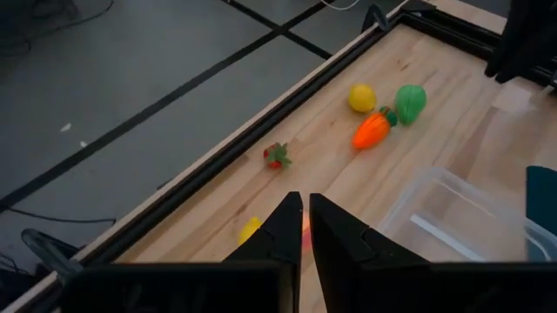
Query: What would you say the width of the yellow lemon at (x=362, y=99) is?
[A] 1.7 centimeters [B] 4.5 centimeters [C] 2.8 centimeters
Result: B
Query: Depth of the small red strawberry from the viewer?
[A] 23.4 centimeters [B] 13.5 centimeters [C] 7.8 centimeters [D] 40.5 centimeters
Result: D
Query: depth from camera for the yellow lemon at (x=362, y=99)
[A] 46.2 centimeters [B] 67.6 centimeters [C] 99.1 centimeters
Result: A
